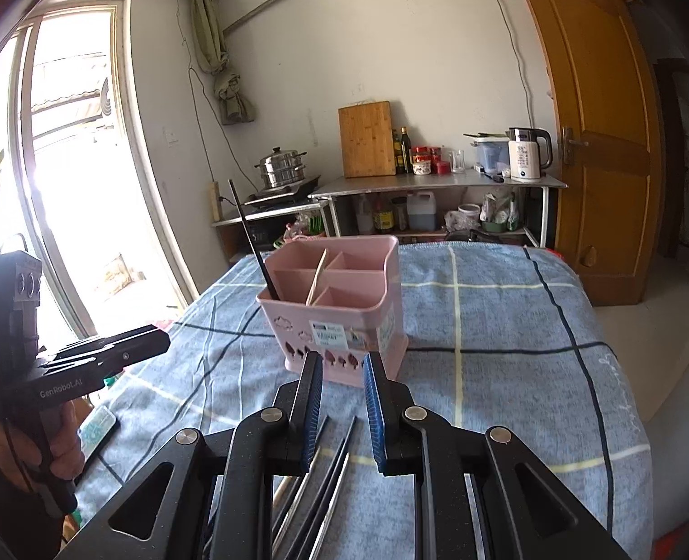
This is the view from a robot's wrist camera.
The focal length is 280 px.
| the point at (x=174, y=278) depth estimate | 133.3 cm |
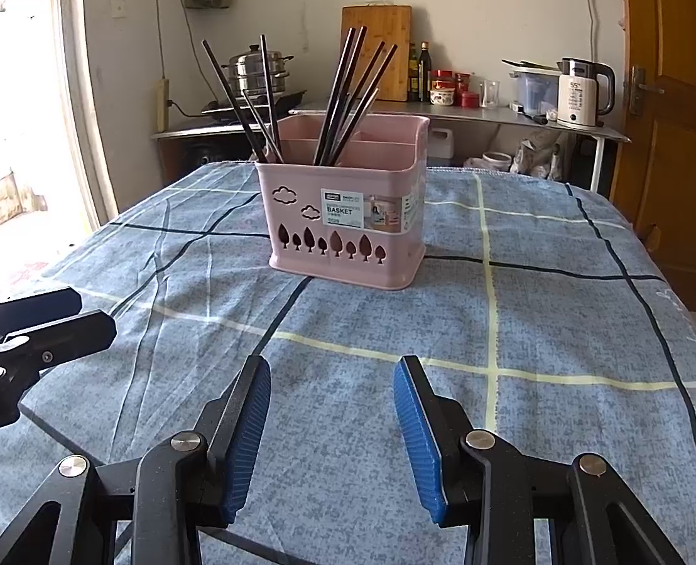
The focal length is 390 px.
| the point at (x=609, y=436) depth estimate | 18.8 cm |
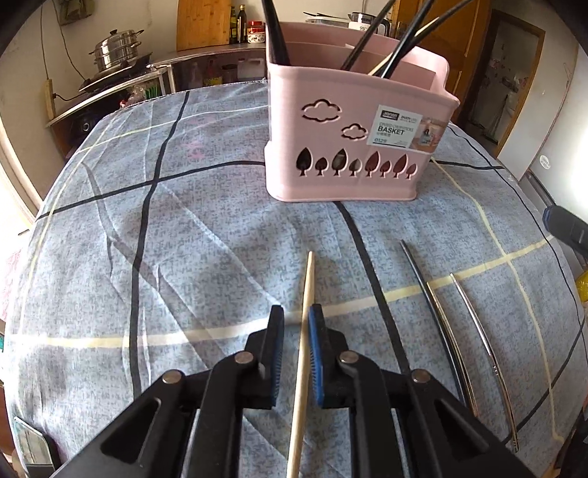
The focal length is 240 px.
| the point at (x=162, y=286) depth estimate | 13.4 cm |
